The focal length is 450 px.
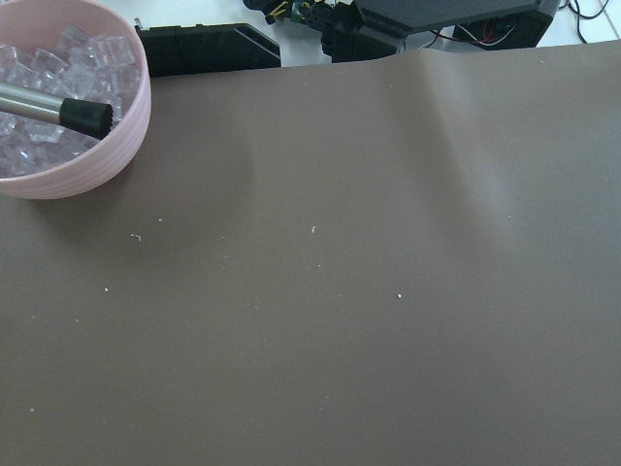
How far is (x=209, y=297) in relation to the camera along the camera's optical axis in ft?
1.32

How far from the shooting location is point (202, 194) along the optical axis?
44.4 cm

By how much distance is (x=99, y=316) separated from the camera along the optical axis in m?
0.40

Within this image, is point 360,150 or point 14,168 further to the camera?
point 360,150

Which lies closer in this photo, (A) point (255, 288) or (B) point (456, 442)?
(B) point (456, 442)

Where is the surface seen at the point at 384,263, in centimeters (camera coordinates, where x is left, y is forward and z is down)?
(-6.8, 41.8, 2.6)

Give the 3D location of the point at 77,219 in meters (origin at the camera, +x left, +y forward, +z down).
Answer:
(0.224, 0.432, -0.015)

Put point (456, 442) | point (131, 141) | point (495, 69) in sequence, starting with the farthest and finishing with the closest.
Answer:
point (495, 69), point (131, 141), point (456, 442)

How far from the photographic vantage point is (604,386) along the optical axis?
376 mm

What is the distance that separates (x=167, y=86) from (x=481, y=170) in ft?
1.14

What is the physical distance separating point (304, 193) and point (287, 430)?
0.706 ft

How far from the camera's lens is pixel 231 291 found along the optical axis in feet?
1.33

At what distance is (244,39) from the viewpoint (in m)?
0.47

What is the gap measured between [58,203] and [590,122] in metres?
0.56

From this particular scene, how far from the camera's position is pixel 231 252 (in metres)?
0.42

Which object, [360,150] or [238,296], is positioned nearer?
[238,296]

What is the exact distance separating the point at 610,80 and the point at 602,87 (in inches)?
0.68

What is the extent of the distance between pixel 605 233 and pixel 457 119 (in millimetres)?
183

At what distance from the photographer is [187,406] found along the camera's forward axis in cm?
36.8

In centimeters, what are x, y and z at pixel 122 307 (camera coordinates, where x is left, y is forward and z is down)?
(16.6, 39.9, 6.3)

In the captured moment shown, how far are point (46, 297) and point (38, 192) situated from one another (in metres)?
0.10

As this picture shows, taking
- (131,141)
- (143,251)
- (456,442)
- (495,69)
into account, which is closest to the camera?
(456,442)

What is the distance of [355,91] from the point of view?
49.6 cm
